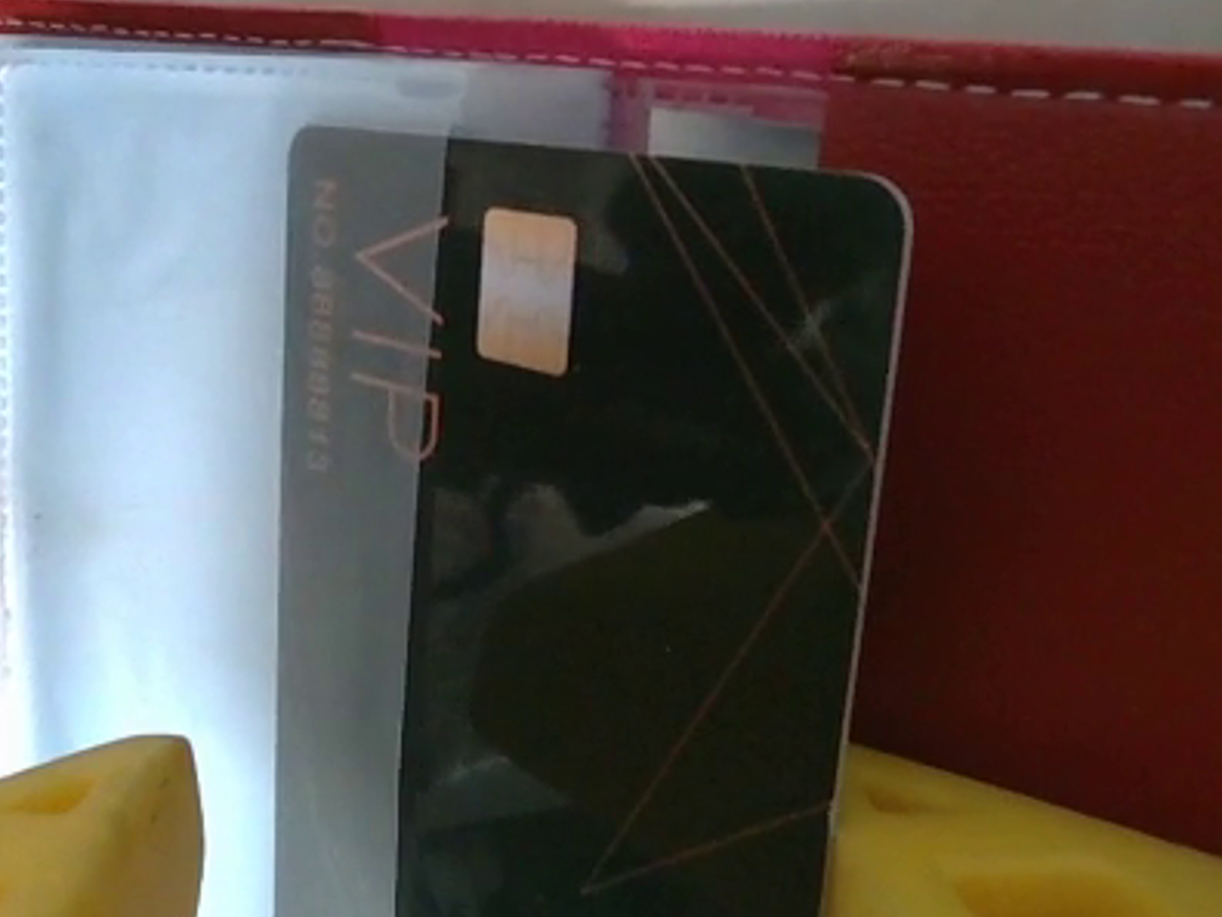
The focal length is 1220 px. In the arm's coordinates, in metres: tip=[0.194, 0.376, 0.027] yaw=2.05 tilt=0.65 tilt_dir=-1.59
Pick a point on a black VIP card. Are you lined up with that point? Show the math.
Black VIP card: at (624, 634)
Going straight down, the gripper lands at: (480, 794)
Gap right in the image ≈ 0.013 m
Gap up in the image ≈ 0.017 m
Image right, in the arm's axes = (cos(yaw), sin(yaw)) = (cos(2.05), sin(2.05)) = (-0.461, 0.887)
Image up, in the arm's axes = (-sin(yaw), cos(yaw)) = (-0.887, -0.461)
Move = gap right * image right + gap up * image up = 0.013 * (-0.461, 0.887) + 0.017 * (-0.887, -0.461) = (-0.021, 0.004) m
Target = tip + move = (0.194, 0.376) + (-0.021, 0.004) = (0.173, 0.380) m
Length of the move = sqrt((-0.021)^2 + 0.004^2) = 0.021 m
Lined up (within 0.02 m)? 0.021 >= 0.02, so no
